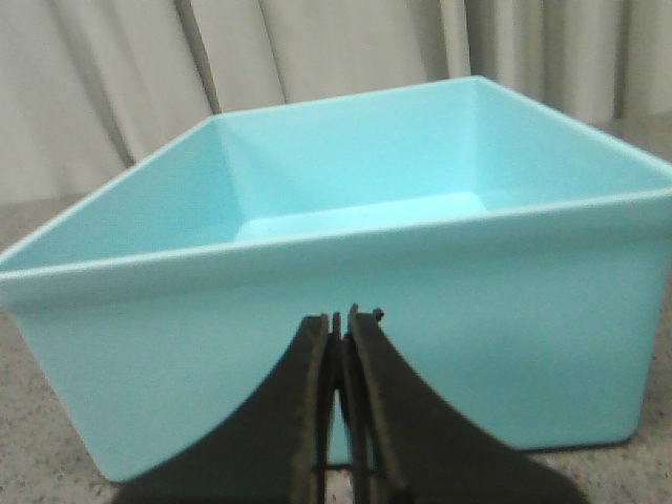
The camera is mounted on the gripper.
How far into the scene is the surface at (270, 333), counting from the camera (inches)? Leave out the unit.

7.2

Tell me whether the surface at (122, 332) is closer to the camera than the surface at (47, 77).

yes

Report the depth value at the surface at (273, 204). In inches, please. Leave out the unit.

19.0

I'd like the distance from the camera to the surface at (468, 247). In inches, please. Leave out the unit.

6.5

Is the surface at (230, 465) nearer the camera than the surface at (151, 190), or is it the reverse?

surface at (230, 465)

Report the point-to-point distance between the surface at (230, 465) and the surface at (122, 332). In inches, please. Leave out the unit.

5.4

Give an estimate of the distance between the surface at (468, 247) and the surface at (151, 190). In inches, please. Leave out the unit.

8.6

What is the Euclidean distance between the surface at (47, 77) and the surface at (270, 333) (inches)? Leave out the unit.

24.4

